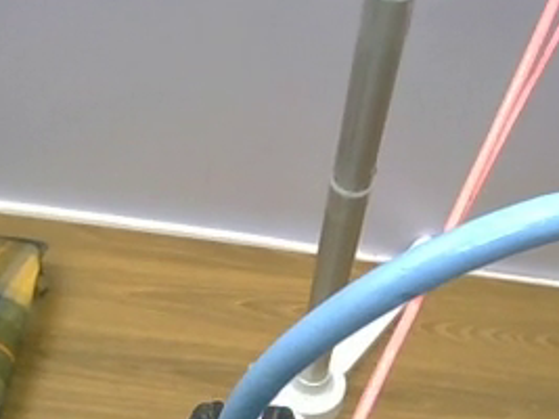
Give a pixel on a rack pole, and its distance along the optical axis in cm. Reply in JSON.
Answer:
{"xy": [369, 42], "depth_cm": 37.9}

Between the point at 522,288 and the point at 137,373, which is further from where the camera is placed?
the point at 522,288

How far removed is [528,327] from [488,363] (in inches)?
2.19

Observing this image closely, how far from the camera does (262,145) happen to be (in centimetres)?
68.8

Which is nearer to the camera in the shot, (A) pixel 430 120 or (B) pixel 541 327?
(A) pixel 430 120

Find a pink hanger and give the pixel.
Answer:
(547, 19)

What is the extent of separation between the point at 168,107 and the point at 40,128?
11.8cm

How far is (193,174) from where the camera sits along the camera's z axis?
2.374 ft

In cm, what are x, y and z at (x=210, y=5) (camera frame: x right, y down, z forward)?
(-4.8, -14.1, 59.8)

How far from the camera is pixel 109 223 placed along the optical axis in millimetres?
766

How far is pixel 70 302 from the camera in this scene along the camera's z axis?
2.308 ft

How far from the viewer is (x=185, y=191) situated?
0.738 m

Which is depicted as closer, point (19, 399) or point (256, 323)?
point (19, 399)

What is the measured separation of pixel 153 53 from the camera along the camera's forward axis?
2.084ft

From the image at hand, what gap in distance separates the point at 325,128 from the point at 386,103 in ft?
0.856

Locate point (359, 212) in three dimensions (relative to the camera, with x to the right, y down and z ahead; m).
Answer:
(0.045, 0.003, 0.466)

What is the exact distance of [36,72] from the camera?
2.170 feet

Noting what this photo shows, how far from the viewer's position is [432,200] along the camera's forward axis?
706mm

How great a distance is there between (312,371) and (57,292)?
0.247 metres

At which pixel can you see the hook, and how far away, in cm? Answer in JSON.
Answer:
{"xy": [507, 237], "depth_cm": 8.4}
